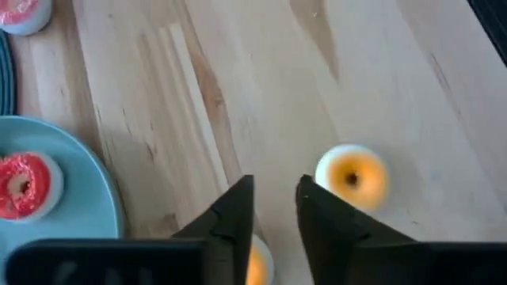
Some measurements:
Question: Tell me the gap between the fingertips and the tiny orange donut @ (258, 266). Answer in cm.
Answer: 7.9

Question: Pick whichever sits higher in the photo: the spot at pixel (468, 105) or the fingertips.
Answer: the spot at pixel (468, 105)

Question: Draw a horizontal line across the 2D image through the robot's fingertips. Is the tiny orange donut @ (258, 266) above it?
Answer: no

